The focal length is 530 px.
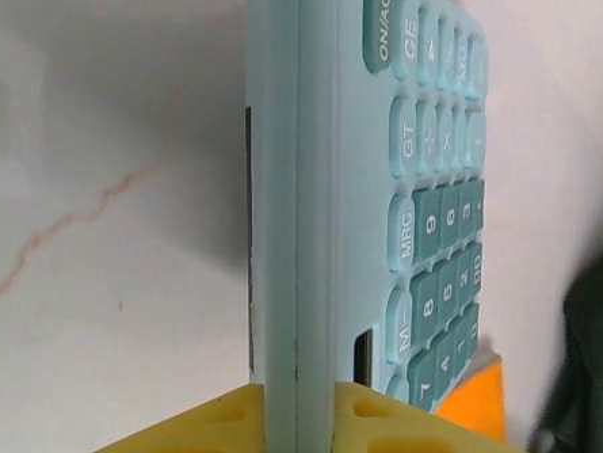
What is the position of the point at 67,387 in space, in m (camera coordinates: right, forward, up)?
(-0.060, 0.136, -0.041)

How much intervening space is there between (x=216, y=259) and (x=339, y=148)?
93 millimetres

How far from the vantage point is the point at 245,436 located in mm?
73

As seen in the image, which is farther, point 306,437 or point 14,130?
point 14,130

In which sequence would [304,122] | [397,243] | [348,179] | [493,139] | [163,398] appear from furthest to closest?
[493,139] > [163,398] > [397,243] > [348,179] > [304,122]

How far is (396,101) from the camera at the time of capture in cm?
11.4

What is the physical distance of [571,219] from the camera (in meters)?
0.255

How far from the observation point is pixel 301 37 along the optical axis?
0.212ft

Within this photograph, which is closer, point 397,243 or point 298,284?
point 298,284

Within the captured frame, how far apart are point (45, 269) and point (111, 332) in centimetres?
2.5

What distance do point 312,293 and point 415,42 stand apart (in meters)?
0.077

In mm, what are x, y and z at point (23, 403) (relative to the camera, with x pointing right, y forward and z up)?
(-69, 131, -44)

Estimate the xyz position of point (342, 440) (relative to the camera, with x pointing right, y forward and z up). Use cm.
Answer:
(0.6, 7.4, -2.9)

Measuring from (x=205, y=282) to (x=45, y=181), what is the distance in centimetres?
5.1

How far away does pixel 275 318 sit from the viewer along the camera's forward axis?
0.221 ft

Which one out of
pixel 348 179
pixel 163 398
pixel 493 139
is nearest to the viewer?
pixel 348 179

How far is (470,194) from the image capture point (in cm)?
17.1

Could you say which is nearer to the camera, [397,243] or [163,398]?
[397,243]

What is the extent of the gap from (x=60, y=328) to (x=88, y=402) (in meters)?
0.022

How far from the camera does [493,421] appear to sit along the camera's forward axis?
0.773 ft

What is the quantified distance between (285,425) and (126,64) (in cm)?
10.1

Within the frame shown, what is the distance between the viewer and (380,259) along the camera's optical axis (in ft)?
0.370

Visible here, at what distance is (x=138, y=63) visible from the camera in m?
0.133
